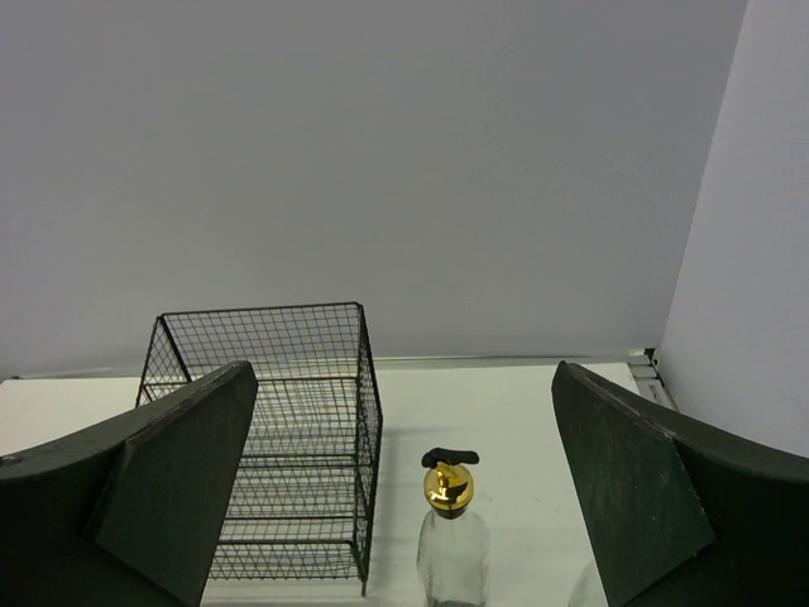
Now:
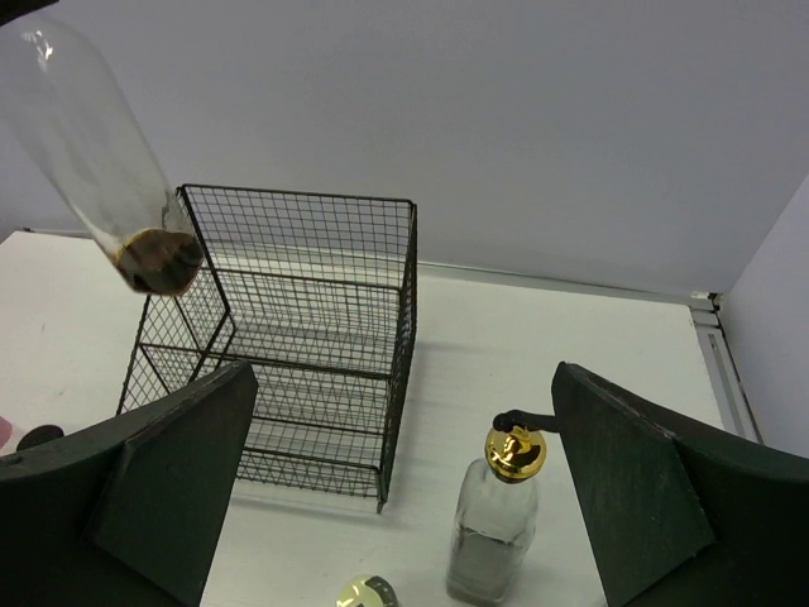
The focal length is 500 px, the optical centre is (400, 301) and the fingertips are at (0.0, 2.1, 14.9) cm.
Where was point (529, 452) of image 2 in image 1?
[459, 485]
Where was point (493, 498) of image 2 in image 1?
[443, 539]
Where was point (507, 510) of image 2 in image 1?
[458, 547]
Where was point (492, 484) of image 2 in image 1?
[440, 526]
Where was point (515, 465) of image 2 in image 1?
[450, 498]
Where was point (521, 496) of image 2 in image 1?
[467, 531]
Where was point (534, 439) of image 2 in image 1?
[460, 473]
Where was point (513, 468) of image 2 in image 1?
[450, 500]
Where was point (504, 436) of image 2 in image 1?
[436, 475]
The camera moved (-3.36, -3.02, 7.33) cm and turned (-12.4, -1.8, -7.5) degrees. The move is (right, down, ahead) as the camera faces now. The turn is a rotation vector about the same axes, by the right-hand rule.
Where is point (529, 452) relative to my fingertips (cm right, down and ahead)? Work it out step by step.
Match in image 1: (459, 485)
Lens distortion: small
With the camera's turn undone = (459, 485) rotated by (12.4, 1.8, 7.5) degrees = (455, 377)
Shift in y = 377 − 452 = -75 px
Pixels from centre = 377 − 301 = 76 px
Depth = (focal length × move down − pixels from centre × move ahead) / shift = (500 × (-3.02) − 76 × 7.33) / (-75) = (-1510 − 557.08) / (-75) = -2067.08 / (-75) = 27.6 cm
Right of the camera = (x − centre x) × depth / focal length = (529 − 400) × 27.6 / 500 = 7.1 cm
Down from the camera = (y − centre y) × depth / focal length = (452 − 301) × 27.6 / 500 = 8.3 cm
Offset = (right, down, depth) − fingertips = (7.1, 8.3, 27.6) − (0.0, 2.1, 14.9) = (7.1, 6.2, 12.7) cm
Between the fingers? no
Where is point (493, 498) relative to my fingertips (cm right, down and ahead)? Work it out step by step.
Match in image 1: (443, 539)
Lens distortion: small
With the camera's turn undone = (443, 539) rotated by (12.4, 1.8, 7.5) degrees = (433, 422)
Shift in y = 422 − 498 = -76 px
Pixels from centre = 422 − 301 = 121 px
Depth = (focal length × move down − pixels from centre × move ahead) / shift = (500 × (-3.02) − 121 × 7.33) / (-76) = (-1510 − 886.93) / (-76) = -2396.93 / (-76) = 31.5 cm
Right of the camera ≈ 5.9 cm
Down from the camera ≈ 12.6 cm
Offset = (right, down, depth) − fingertips = (5.9, 12.6, 31.5) − (0.0, 2.1, 14.9) = (5.9, 10.5, 16.6) cm
Between the fingers? no
